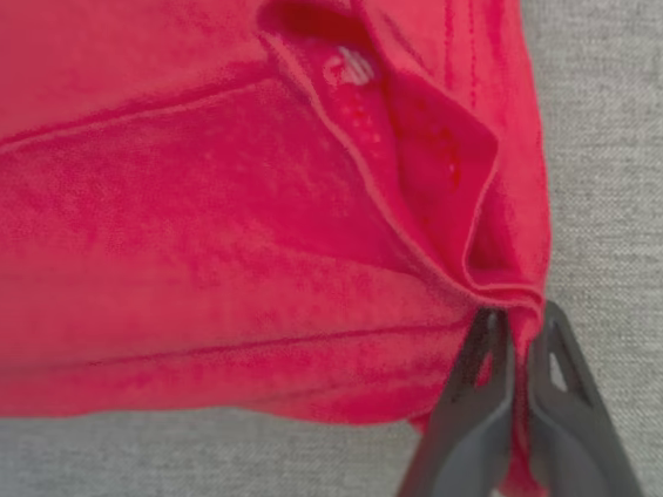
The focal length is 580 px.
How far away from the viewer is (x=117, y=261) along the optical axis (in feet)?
0.445

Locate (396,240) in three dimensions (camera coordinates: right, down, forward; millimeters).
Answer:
(13, -2, 116)

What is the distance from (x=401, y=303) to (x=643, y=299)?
49mm

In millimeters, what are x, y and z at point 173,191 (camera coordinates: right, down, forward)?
(-32, -12, 135)

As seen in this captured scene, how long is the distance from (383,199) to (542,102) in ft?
0.130

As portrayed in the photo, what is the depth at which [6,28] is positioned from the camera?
0.491 ft

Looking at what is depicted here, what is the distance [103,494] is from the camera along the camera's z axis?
0.447ft

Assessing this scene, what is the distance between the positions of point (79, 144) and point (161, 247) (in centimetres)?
2.9

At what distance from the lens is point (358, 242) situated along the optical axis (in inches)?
4.77

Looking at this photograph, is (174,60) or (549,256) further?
(174,60)

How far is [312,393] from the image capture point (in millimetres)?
122

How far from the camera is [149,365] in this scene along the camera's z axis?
0.133 metres

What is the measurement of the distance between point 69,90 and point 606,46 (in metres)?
0.115

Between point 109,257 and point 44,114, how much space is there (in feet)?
0.114

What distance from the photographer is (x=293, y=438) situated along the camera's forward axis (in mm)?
124

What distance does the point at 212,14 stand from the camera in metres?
0.136

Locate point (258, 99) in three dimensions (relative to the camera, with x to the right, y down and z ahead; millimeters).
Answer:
(-14, -31, 130)

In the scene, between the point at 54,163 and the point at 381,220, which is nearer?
the point at 381,220

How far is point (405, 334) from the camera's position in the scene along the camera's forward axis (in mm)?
115

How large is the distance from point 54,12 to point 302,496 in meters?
0.118

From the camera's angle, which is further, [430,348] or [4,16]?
[4,16]
